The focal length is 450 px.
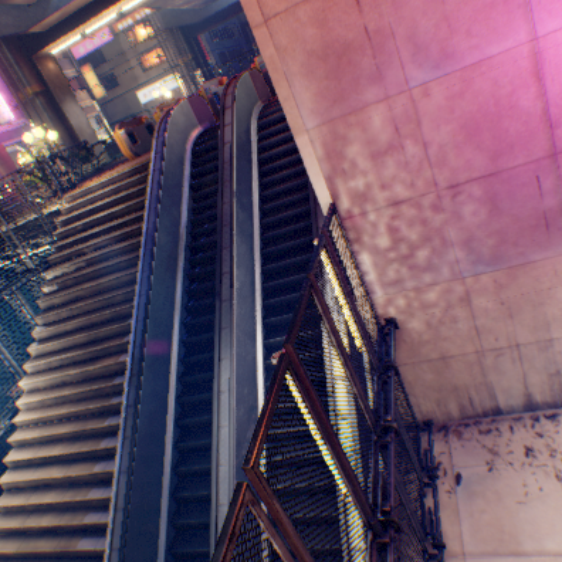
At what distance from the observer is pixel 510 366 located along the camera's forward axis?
7903mm

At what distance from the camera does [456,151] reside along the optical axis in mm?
6344

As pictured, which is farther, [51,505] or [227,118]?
[227,118]

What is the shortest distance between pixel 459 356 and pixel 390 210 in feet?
9.78

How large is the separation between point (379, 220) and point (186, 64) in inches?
1628

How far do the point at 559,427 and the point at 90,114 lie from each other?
49.9 metres

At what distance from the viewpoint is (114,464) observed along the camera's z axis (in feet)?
28.5

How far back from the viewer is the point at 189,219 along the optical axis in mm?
11233

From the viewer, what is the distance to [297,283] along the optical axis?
9154mm

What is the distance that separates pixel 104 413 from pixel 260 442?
7.57m

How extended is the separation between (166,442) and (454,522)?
506cm

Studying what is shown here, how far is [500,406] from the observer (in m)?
8.36

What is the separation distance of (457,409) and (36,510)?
8687 millimetres

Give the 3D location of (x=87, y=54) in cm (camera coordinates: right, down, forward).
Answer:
(-2380, -2783, 5466)

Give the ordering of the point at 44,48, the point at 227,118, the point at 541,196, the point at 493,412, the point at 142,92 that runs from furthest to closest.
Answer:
1. the point at 142,92
2. the point at 44,48
3. the point at 227,118
4. the point at 493,412
5. the point at 541,196

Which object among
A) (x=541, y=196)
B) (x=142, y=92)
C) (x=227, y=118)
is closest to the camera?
(x=541, y=196)

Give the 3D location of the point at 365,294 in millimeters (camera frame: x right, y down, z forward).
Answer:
(1410, 217, 7665)

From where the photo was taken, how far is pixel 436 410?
28.6 feet

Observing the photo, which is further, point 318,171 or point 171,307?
point 171,307

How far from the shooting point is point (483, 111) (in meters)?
6.03

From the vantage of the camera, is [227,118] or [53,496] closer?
[53,496]

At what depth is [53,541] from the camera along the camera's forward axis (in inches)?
342

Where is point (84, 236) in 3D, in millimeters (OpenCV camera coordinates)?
(-5337, -1225, 12160)
